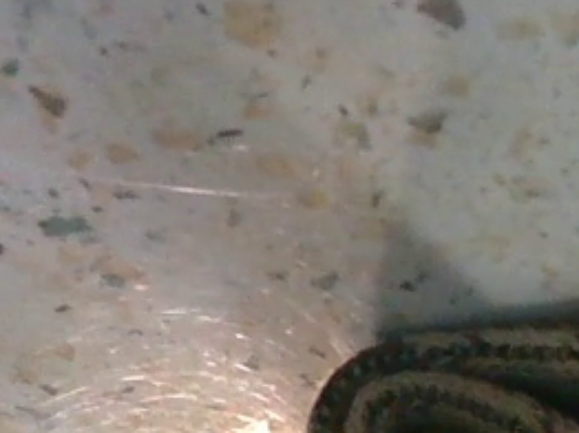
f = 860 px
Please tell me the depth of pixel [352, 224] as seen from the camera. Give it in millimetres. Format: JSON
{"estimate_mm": 67}
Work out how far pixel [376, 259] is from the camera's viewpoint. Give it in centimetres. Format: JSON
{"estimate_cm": 7.0}
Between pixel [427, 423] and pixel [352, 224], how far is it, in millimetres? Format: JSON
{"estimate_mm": 23}
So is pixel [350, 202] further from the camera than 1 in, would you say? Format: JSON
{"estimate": true}
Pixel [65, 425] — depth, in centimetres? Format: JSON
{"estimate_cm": 9.6}
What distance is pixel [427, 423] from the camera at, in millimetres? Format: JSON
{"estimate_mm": 78}
